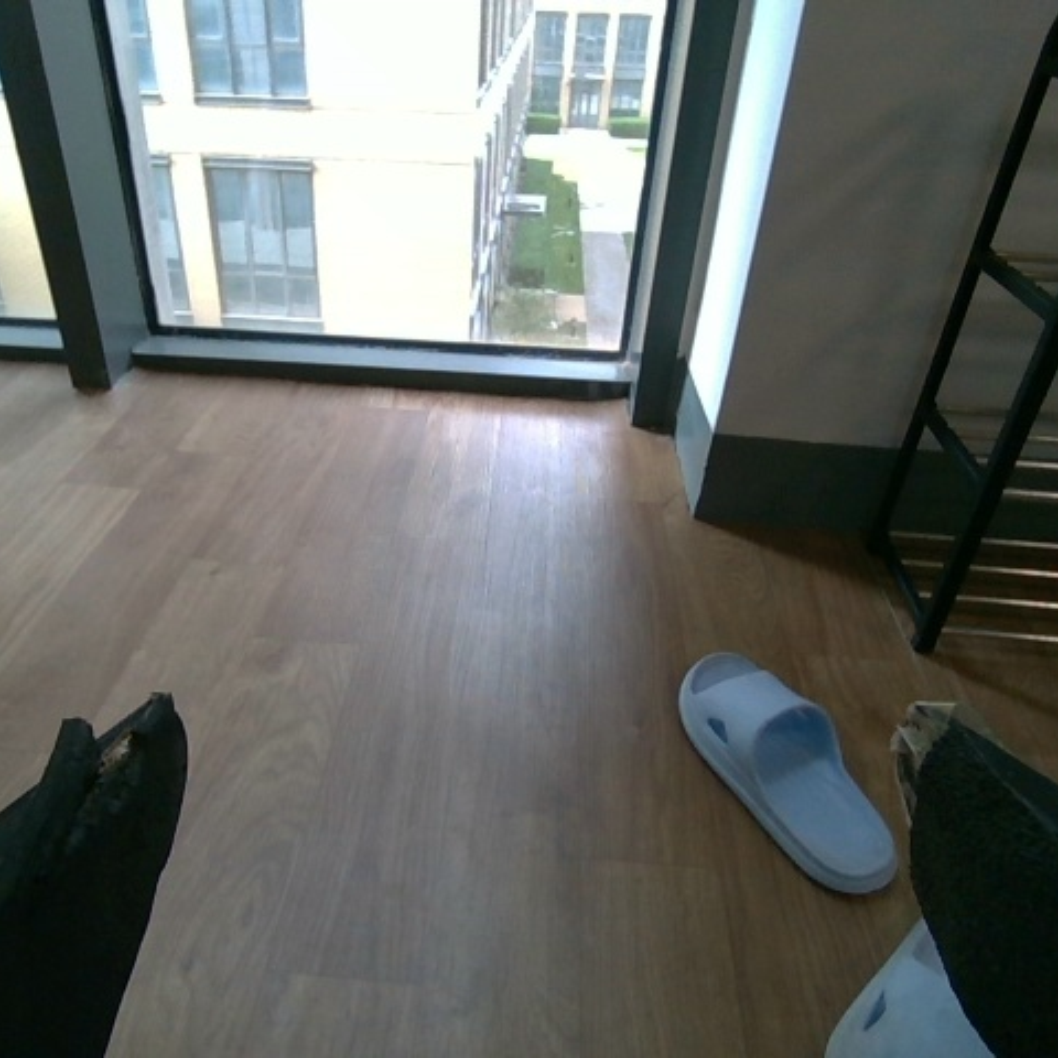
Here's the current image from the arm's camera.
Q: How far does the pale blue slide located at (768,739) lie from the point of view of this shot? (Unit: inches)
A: 28.3 in
